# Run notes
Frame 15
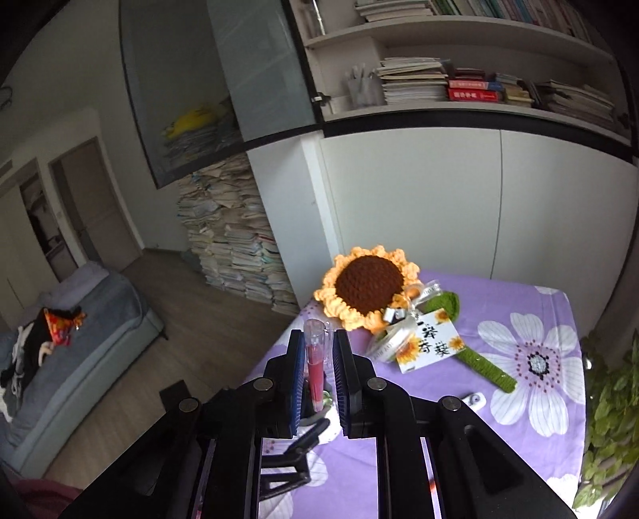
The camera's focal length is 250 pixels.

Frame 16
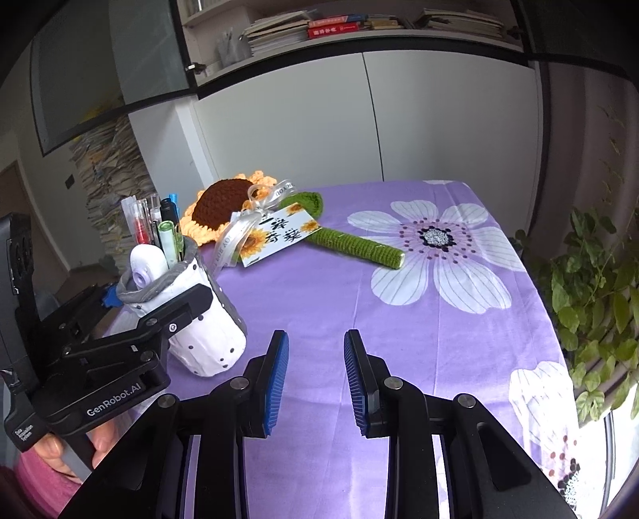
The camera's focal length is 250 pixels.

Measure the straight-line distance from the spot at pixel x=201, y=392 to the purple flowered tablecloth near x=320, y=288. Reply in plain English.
From the spot at pixel x=201, y=392 to the purple flowered tablecloth near x=320, y=288 it is 16.6 cm.
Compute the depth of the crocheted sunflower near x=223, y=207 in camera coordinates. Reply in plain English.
In this image, the depth of the crocheted sunflower near x=223, y=207 is roughly 37.7 cm.
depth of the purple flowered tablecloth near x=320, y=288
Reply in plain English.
The purple flowered tablecloth near x=320, y=288 is at a depth of 27.0 cm.
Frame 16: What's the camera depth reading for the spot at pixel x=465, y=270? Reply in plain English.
The z-distance from the camera to the spot at pixel x=465, y=270 is 24.1 cm.
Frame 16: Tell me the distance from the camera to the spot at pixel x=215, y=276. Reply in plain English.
The distance from the camera to the spot at pixel x=215, y=276 is 32.3 cm.
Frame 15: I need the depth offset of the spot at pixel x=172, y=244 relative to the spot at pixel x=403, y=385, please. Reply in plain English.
Behind the spot at pixel x=403, y=385, at a greater camera distance, sits the spot at pixel x=172, y=244, by 217.8 cm.
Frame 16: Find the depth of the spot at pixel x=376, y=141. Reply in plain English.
The estimated depth of the spot at pixel x=376, y=141 from the camera is 58.5 cm.
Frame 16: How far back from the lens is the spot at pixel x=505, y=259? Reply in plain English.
Along the camera's viewing axis, the spot at pixel x=505, y=259 is 23.6 cm out.
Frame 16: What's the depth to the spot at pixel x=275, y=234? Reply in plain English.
From the lens, the spot at pixel x=275, y=234 is about 32.3 cm away.
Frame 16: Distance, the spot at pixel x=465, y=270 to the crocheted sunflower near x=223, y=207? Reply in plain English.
The real-world distance between the spot at pixel x=465, y=270 and the crocheted sunflower near x=223, y=207 is approximately 36.3 cm.
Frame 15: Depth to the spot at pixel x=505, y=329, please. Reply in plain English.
The depth of the spot at pixel x=505, y=329 is 34.1 cm.
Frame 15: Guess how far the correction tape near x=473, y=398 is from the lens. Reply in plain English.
The correction tape near x=473, y=398 is at a depth of 25.6 cm.
